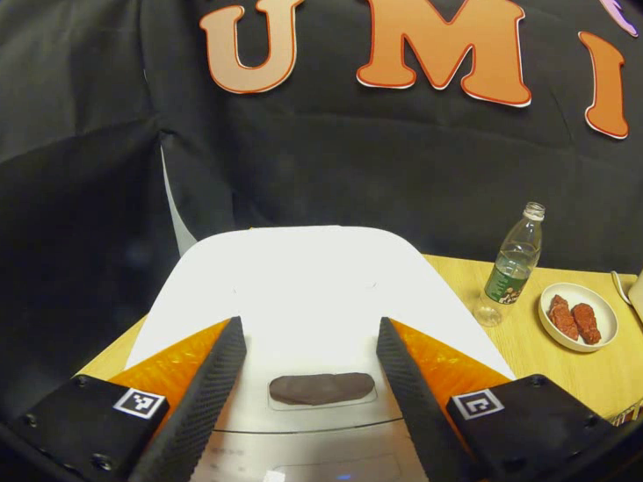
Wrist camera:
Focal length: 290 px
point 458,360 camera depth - 11 centimetres.
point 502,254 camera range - 34 centimetres.
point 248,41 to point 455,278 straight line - 76 centimetres.
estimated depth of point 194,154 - 74 centimetres.
